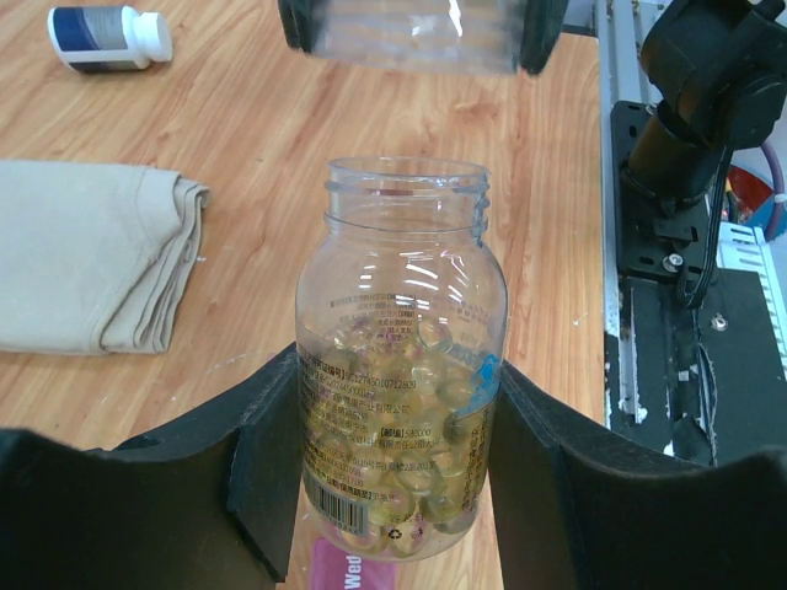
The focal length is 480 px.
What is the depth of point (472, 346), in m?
0.101
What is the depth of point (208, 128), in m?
0.412
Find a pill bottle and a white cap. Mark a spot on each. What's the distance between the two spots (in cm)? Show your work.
Pill bottle: at (402, 298), depth ~ 9.5 cm
White cap: at (151, 31), depth ~ 42.0 cm
Offset across the image ~ 32.4 cm
Depth offset = 42.0 - 9.5 = 32.5 cm
Distance = sqrt(offset across the image**2 + depth offset**2) = sqrt(32.4**2 + 32.5**2) = 45.9 cm
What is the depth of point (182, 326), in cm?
31.1
